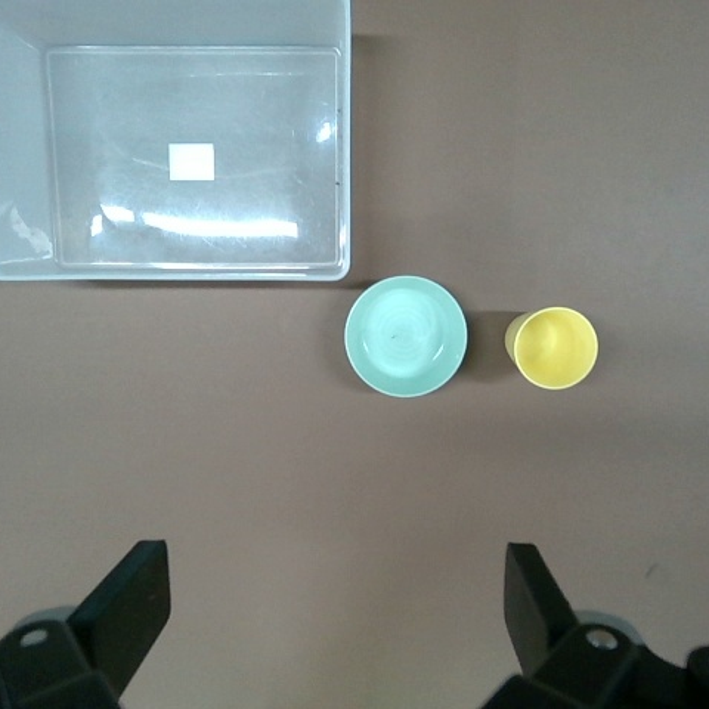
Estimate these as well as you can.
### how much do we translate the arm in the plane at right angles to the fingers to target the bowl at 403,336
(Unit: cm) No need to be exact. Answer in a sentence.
To face the bowl at 403,336 head-on, the hand should translate 4 cm right and 5 cm up.

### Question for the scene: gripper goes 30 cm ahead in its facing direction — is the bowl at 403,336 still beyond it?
Yes.

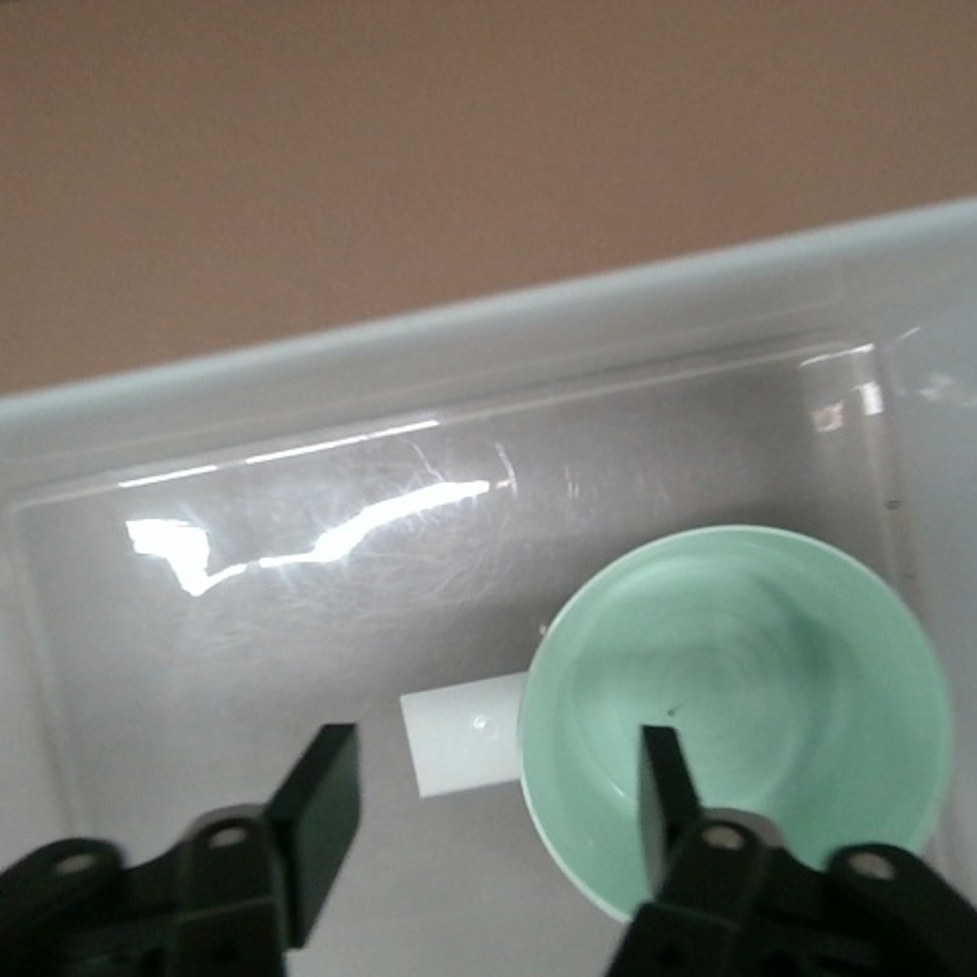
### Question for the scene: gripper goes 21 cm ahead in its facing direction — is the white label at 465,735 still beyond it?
No.

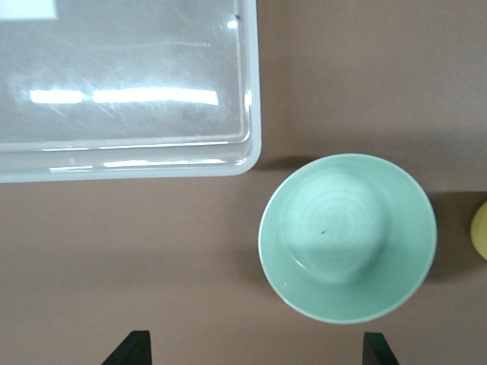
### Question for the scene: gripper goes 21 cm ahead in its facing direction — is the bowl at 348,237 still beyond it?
No.

